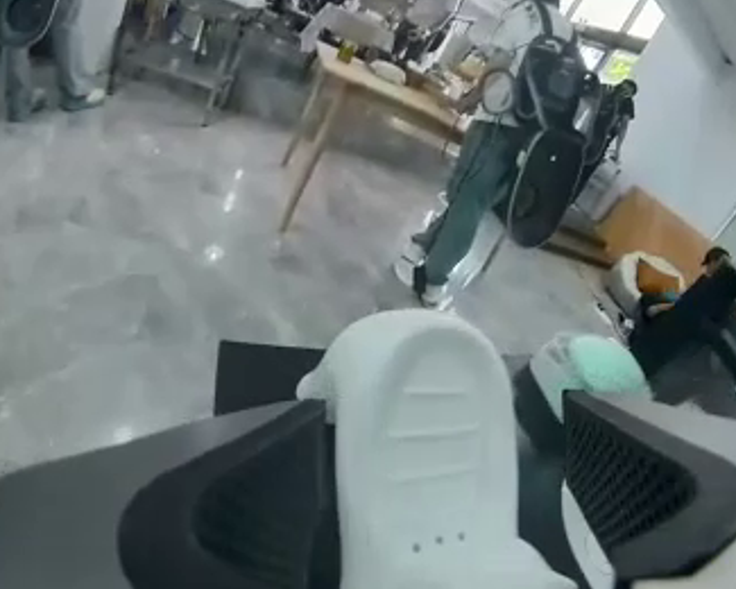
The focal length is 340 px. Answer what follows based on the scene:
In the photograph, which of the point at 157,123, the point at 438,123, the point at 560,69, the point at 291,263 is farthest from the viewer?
the point at 157,123

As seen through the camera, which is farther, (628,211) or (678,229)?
(628,211)

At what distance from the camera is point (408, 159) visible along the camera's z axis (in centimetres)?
260.6

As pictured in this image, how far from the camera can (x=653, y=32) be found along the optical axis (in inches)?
102.37

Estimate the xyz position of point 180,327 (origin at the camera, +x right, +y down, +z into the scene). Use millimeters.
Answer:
(-605, 120, 1097)

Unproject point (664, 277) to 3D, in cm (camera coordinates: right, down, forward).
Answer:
(263.8, -3.7, 238.6)

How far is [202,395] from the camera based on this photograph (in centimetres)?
99.5

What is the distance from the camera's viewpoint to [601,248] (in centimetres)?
314.5

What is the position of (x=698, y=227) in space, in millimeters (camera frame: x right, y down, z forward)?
(3377, -541, 2474)

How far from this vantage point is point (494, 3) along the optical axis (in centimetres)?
528.7

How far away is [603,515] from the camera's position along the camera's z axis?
0.07m

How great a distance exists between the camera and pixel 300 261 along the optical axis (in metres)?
1.52

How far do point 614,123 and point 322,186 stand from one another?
2.79 meters

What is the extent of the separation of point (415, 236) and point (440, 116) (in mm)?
595

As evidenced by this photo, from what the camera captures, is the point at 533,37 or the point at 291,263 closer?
the point at 533,37

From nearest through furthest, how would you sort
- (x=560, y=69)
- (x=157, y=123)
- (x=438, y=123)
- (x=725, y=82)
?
(x=560, y=69) → (x=438, y=123) → (x=157, y=123) → (x=725, y=82)

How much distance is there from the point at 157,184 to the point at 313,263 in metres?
0.81

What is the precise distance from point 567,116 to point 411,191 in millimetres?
1604

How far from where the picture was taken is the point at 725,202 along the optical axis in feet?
7.20

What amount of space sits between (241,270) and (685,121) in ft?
14.87

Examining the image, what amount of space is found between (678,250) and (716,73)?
7.028 feet

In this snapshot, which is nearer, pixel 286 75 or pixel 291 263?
pixel 291 263

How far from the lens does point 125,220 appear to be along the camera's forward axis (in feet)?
4.09
